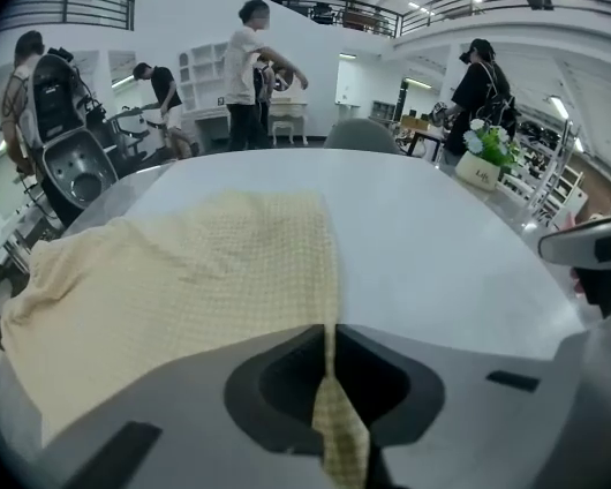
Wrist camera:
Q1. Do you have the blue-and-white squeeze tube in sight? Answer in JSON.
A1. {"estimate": false}

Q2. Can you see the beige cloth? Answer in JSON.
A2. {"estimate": true}

